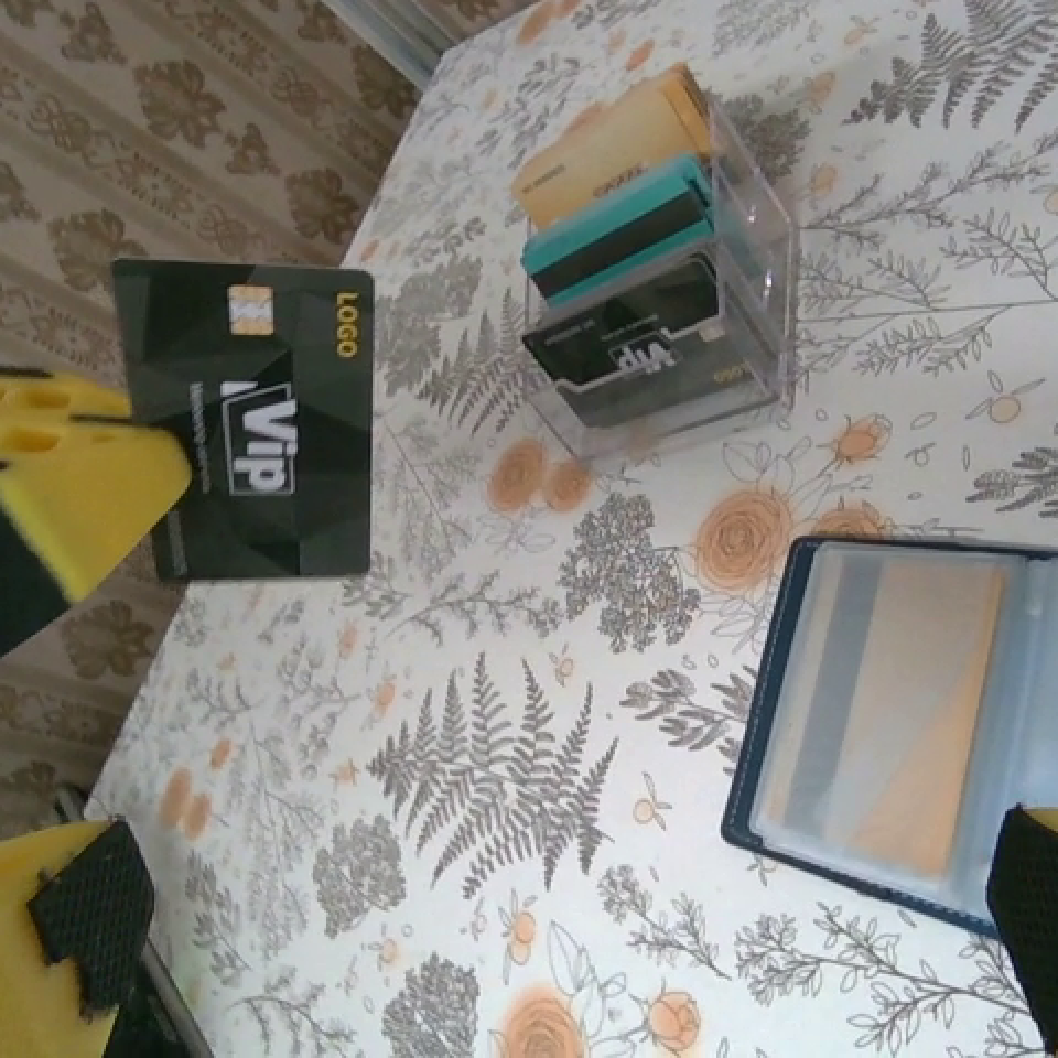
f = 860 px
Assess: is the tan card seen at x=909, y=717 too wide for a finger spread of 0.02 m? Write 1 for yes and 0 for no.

1

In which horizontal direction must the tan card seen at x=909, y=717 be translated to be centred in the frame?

left

